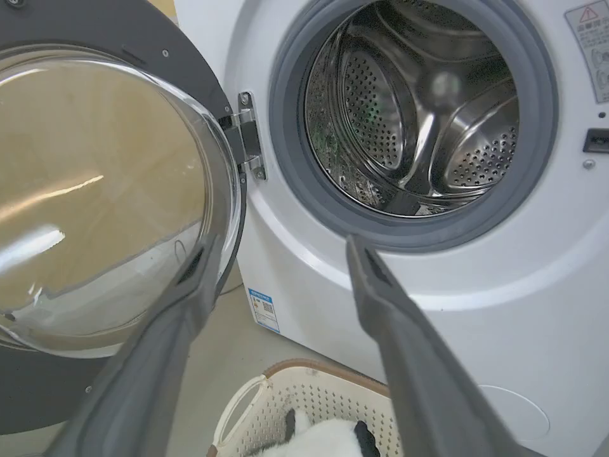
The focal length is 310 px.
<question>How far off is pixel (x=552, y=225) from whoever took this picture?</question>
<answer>Approximately 33.0 cm.</answer>
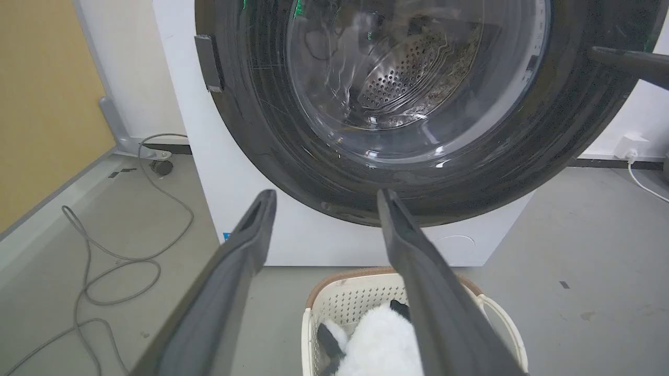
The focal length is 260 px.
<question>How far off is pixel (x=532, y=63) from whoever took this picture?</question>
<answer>Approximately 34.3 cm.</answer>
